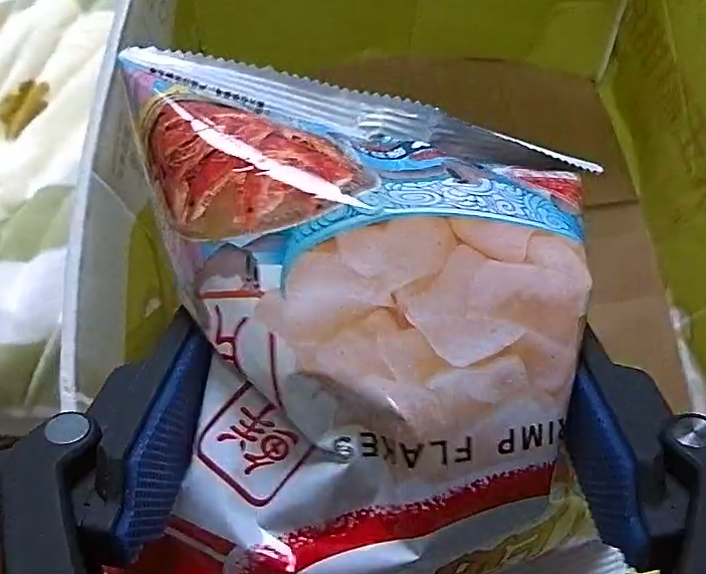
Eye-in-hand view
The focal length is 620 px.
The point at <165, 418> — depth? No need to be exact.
Estimated at 9 cm.
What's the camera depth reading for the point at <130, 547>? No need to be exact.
I'd say 7 cm.
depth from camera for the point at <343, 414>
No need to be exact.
The point at <343, 414> sits about 9 cm away.
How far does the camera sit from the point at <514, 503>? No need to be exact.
Maybe 9 cm.
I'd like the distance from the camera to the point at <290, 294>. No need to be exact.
It's 9 cm away.
